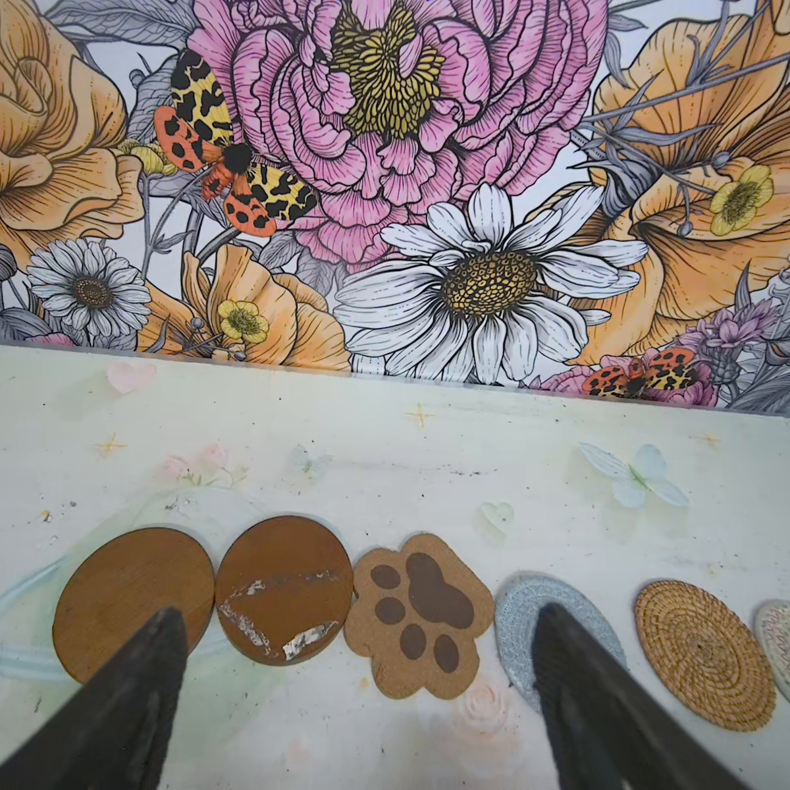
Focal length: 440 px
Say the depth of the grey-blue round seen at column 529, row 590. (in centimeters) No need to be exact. 38 centimeters
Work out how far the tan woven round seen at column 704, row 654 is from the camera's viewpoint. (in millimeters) 369 millimeters
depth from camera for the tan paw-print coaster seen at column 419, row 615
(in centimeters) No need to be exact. 36 centimeters
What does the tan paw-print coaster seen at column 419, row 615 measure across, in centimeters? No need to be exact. 11 centimeters
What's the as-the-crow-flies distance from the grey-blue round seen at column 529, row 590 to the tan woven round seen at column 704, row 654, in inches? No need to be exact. 6 inches
